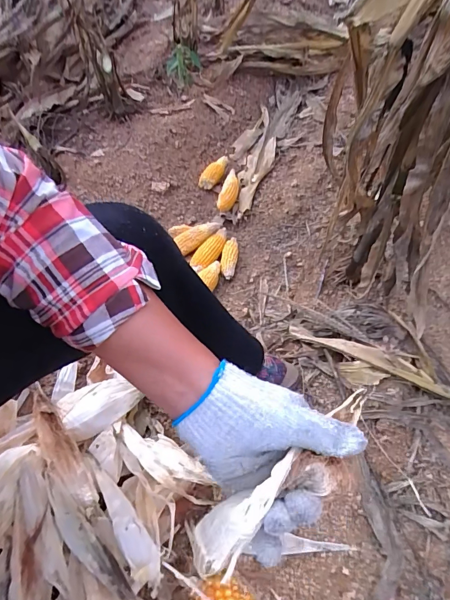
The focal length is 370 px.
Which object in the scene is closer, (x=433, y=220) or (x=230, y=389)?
(x=230, y=389)

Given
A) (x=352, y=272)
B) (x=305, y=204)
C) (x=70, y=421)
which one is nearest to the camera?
(x=70, y=421)

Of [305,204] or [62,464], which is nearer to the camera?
[62,464]

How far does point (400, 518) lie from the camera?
0.63 metres

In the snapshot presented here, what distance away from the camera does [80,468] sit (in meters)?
0.59

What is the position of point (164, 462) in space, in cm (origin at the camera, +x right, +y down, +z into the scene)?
(-10.0, 26.7, 61.6)

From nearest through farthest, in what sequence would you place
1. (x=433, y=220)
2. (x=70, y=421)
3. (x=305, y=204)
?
(x=433, y=220) → (x=70, y=421) → (x=305, y=204)

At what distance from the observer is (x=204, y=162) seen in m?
1.09

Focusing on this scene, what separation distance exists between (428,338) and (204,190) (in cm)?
67.5

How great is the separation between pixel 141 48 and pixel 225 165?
647mm

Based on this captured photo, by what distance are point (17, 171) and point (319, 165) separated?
0.91 meters

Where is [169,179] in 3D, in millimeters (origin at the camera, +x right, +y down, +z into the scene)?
(-149, -326, 1008)

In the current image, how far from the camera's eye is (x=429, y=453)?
2.260ft

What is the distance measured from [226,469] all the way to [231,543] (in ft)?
0.16

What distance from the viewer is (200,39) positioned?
1.27 m

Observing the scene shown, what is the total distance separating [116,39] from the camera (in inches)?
56.72

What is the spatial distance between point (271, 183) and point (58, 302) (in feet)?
2.90

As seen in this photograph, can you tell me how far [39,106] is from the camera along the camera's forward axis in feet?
3.31

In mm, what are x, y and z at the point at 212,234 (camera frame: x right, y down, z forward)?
(-32, -162, 923)

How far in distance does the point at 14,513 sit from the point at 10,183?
46.0 cm

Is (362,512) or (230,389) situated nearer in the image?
(230,389)

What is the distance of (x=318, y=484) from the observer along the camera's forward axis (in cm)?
26.3

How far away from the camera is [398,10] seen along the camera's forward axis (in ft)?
1.42
